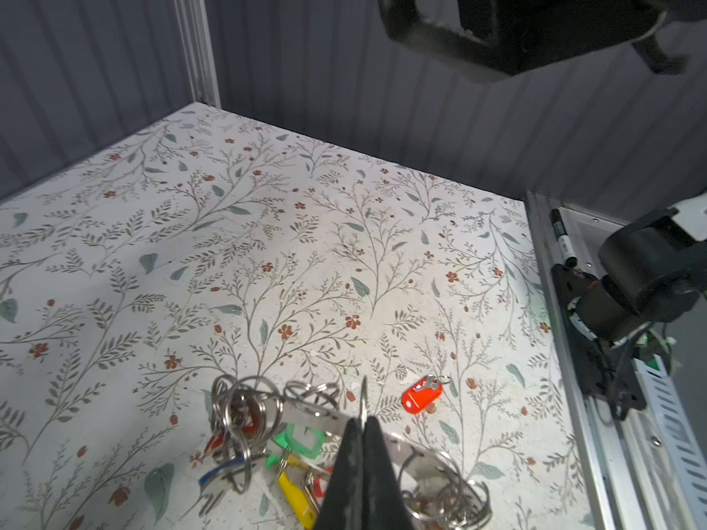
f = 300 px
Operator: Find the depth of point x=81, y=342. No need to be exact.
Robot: 29 cm
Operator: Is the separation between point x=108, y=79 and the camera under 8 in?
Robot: No
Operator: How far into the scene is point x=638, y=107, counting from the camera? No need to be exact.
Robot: 48 cm
